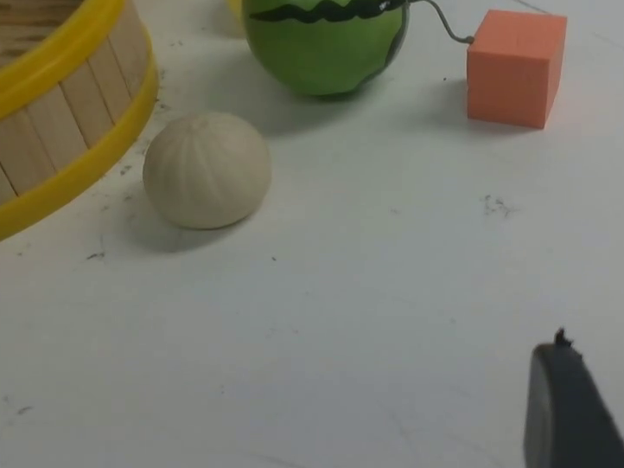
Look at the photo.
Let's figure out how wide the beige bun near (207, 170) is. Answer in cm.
The physical width of the beige bun near (207, 170) comes out to 5.1 cm.
